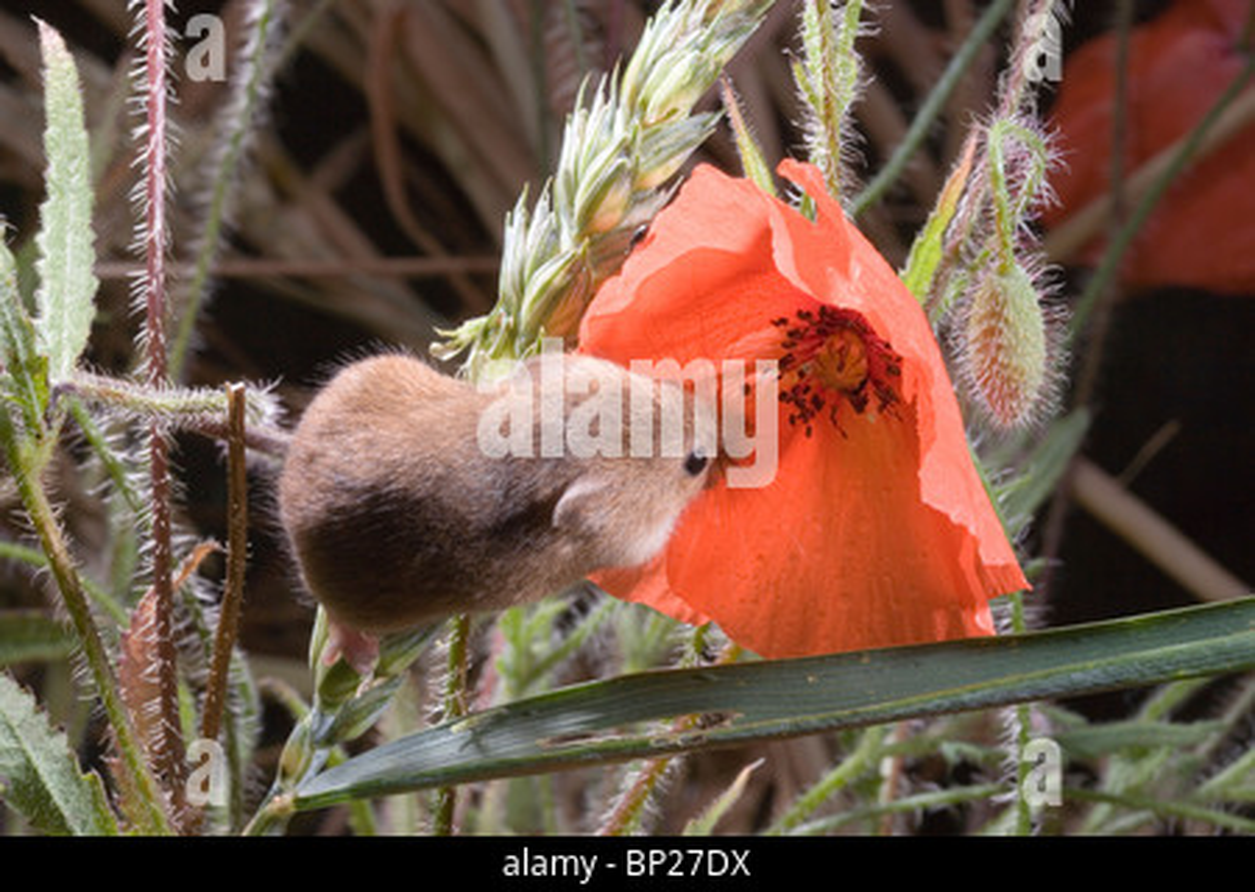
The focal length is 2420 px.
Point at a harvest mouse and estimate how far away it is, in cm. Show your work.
Pixel: (481, 489)
Endpoints: (285, 528), (709, 439)
Size in pixels = sqrt((709 - 285)^2 + (528 - 439)^2) = 433 px
Physical size: about 5.4 cm
Depth = focal length * physical size / size in pixels = 2420 * 5.4 / 433 = 30.2 cm
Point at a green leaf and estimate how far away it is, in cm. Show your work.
Pixel: (65, 216)
Endpoints: (51, 29), (65, 377)
Size in pixels = sqrt((65 - 51)^2 + (377 - 29)^2) = 348 px
Physical size: about 4.7 cm
Depth = focal length * physical size / size in pixels = 2420 * 4.7 / 348 = 32.7 cm
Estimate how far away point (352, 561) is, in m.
0.30
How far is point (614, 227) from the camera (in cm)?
32.0
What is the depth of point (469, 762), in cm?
29.7
